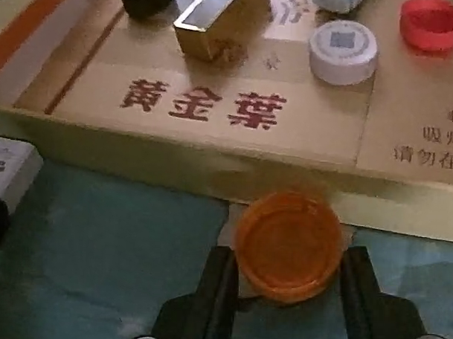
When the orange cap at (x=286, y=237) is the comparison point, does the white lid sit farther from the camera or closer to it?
farther

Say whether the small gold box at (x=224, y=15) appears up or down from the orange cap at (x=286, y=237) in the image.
up

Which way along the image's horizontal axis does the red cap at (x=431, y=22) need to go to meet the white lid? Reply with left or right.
left

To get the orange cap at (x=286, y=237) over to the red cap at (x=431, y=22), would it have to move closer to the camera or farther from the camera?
farther

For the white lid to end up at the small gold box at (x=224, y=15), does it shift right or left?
left

